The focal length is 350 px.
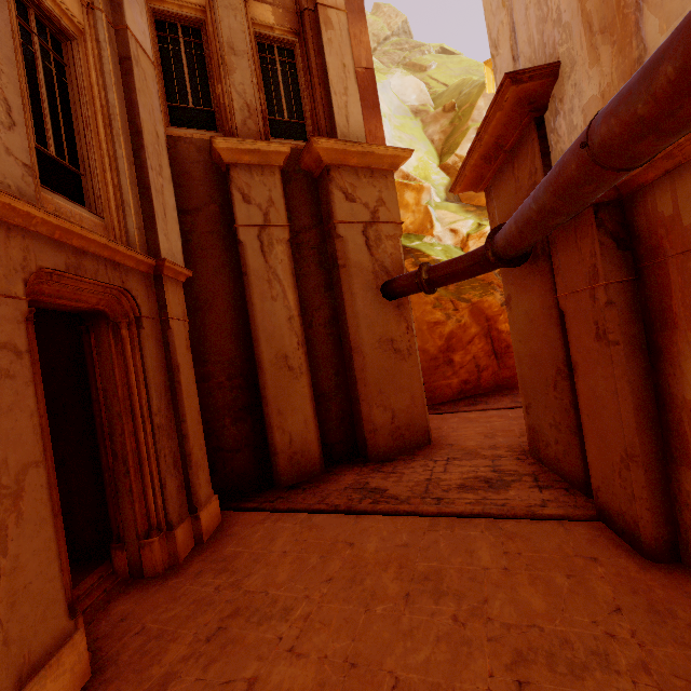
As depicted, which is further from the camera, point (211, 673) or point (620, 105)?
point (211, 673)

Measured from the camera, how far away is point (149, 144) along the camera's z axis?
5.78m

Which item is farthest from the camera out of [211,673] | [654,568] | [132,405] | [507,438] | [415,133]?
[415,133]

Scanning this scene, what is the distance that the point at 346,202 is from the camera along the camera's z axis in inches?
328

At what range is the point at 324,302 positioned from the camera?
8.59m

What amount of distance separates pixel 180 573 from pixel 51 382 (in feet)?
11.4

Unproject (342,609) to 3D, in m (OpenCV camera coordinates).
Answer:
(-0.03, 2.84, 3.71)

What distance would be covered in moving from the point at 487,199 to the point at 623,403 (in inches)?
201

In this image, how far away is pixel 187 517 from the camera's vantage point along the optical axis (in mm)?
5520

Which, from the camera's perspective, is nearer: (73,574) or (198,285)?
(73,574)

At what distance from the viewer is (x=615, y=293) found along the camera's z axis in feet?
12.1

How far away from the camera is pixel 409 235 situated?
56.9 feet

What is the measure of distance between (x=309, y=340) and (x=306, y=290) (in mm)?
1216

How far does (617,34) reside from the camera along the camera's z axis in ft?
11.5

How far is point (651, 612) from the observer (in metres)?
3.10

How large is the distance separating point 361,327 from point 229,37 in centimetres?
730

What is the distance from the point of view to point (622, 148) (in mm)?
2389

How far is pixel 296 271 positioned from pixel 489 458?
19.8ft

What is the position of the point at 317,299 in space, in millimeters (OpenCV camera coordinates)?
(-680, -1133, 8531)

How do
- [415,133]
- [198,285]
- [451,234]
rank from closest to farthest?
1. [198,285]
2. [451,234]
3. [415,133]

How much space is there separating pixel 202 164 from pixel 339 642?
28.5 ft

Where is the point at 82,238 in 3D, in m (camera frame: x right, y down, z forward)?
(-3.10, -1.27, 4.08)

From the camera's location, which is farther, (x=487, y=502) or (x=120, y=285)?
(x=487, y=502)
